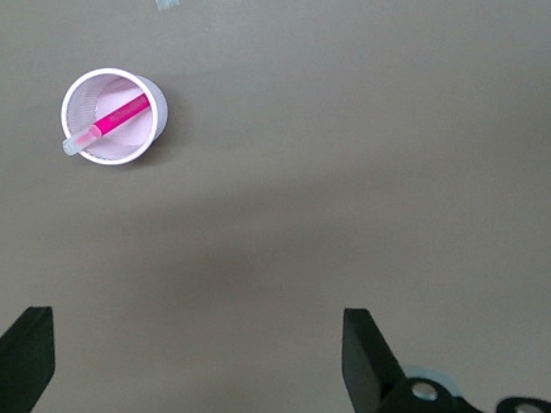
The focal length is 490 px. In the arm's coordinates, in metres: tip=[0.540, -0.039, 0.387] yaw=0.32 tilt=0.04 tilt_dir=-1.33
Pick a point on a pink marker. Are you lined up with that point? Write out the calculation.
Pink marker: pixel (77, 142)
Spot straight below the gripper: (223, 146)
Offset right in the image ~ -0.133 m
Offset up in the image ~ 0.022 m
Image right, in the arm's axes = (cos(yaw), sin(yaw)) = (cos(0.32), sin(0.32)) = (0.949, 0.315)
Image up, in the arm's axes = (-sin(yaw), cos(yaw)) = (-0.315, 0.949)
Move = offset right * image right + offset up * image up = -0.133 * (0.949, 0.315) + 0.022 * (-0.315, 0.949) = (-0.133, -0.021) m
Goal = tip + move = (0.540, -0.039) + (-0.133, -0.021) = (0.407, -0.060) m
Length of the move = sqrt((-0.133)**2 + (-0.021)**2) = 0.135 m
Lined up (within 0.02 m)? 0.135 >= 0.02, so no
